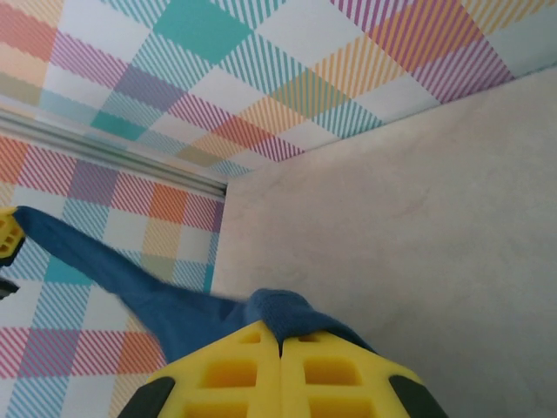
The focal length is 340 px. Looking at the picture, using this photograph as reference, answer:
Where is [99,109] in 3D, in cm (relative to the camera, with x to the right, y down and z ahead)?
(-31.1, -18.0, 60.5)

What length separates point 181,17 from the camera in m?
0.382

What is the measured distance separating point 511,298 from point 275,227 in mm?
416

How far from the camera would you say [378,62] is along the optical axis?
41.2cm

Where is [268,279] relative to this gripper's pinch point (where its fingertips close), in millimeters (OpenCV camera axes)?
(-13, 99, 567)

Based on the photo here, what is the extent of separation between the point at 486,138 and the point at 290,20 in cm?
26.8

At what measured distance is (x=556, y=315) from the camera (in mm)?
317

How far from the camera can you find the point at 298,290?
589mm

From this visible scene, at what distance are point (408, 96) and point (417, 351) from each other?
1.088 ft

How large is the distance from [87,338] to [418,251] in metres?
0.663

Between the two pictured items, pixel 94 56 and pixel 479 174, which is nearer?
pixel 479 174

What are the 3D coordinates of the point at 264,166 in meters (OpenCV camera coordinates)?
(-0.023, -0.098, 0.772)

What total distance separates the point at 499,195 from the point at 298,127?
1.044 ft

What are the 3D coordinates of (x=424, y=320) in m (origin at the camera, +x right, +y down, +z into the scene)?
(0.181, 0.133, 0.411)

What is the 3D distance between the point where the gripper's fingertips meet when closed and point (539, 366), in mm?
352

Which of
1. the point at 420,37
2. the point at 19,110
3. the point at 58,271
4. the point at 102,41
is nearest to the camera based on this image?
the point at 420,37

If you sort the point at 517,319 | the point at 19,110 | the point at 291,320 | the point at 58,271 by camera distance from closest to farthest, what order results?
the point at 291,320 < the point at 517,319 < the point at 19,110 < the point at 58,271

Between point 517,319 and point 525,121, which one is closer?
point 517,319

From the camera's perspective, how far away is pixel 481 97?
42.3cm

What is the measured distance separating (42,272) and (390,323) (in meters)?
0.648

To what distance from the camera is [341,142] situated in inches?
23.46

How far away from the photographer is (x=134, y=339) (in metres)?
0.757

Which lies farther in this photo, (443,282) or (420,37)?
(443,282)

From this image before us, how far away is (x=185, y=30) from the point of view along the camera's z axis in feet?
1.313

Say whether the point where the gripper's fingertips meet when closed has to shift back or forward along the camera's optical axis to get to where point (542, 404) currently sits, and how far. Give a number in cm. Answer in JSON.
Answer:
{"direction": "forward", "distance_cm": 21.8}

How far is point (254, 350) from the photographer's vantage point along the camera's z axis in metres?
0.073

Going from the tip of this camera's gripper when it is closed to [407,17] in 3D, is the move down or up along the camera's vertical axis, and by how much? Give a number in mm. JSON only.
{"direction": "up", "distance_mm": 232}
